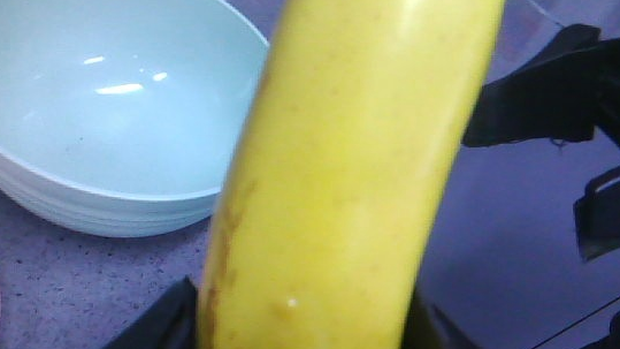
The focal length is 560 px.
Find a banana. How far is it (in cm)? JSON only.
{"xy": [382, 47], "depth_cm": 9.1}
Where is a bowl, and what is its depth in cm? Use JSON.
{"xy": [99, 76], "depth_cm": 40.8}
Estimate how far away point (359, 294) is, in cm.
9.3
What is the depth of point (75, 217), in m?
0.29
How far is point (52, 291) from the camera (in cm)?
32.8
